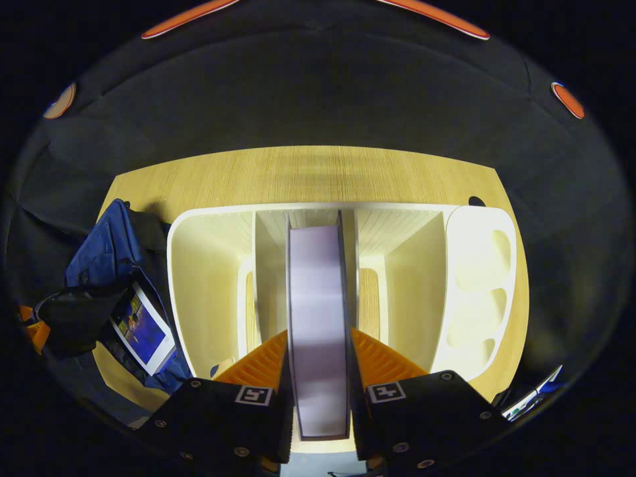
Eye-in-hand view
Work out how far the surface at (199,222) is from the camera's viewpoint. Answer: The surface at (199,222) appears at a camera distance of 18.6 cm.
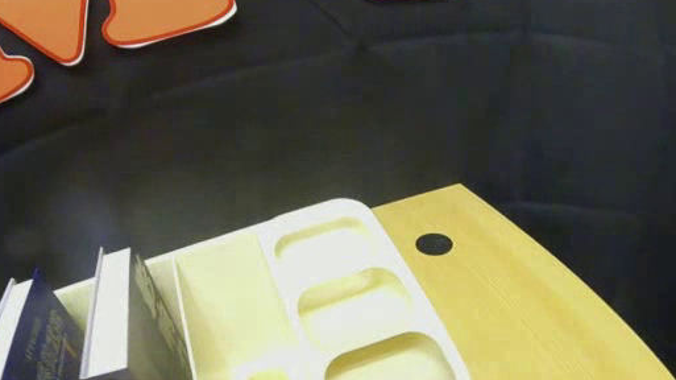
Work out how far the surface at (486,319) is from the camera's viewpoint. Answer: The surface at (486,319) appears at a camera distance of 49.3 cm.
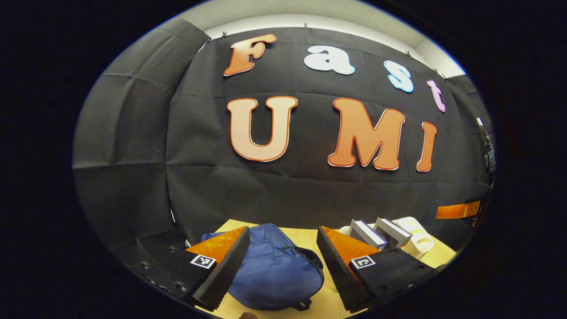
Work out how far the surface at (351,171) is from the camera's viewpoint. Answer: The surface at (351,171) appears at a camera distance of 57.4 cm.
